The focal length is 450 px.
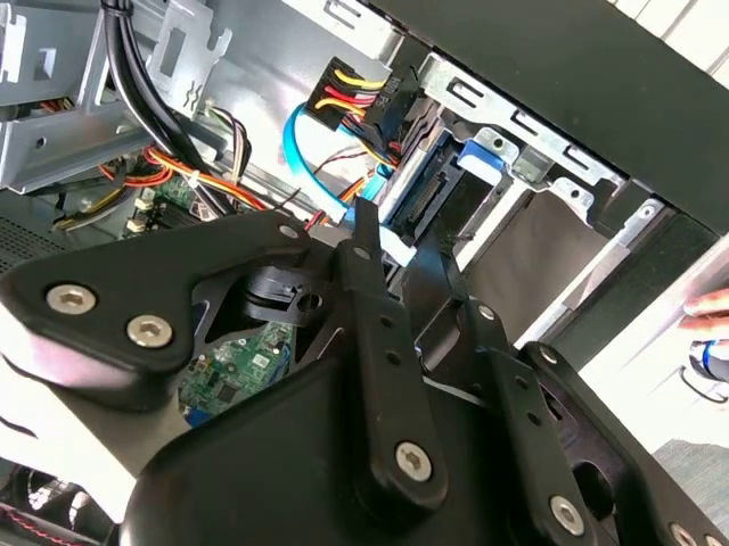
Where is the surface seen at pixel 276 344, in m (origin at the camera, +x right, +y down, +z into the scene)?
(-0.076, 0.064, 0.392)

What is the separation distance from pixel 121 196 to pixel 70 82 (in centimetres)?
8.5

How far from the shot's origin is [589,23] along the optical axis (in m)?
0.133

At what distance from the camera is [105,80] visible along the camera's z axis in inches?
8.81

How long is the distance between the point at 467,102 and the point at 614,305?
0.096m

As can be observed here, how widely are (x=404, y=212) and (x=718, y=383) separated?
364mm

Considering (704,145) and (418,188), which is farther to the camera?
(418,188)

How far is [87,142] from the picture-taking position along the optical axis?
0.794 ft

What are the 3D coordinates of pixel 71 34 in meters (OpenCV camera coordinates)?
(-0.167, -0.135, 0.255)

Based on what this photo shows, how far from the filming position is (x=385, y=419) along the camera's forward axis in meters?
0.068

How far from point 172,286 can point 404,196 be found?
0.129 meters

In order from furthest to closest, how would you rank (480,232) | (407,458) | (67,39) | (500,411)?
(67,39), (480,232), (500,411), (407,458)

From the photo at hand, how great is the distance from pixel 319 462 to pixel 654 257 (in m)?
0.153

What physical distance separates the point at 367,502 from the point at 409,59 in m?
0.133

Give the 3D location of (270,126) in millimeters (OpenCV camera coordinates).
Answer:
(-68, -105, 329)

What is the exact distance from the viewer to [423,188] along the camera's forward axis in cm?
18.6

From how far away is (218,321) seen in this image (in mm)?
100

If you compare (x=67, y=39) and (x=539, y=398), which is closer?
(x=539, y=398)

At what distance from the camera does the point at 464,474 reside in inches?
2.89

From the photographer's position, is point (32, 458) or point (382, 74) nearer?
point (32, 458)

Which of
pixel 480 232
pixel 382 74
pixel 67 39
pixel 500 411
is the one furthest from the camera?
pixel 382 74

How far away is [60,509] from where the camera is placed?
0.322 m

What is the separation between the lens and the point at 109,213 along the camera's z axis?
1.192 feet
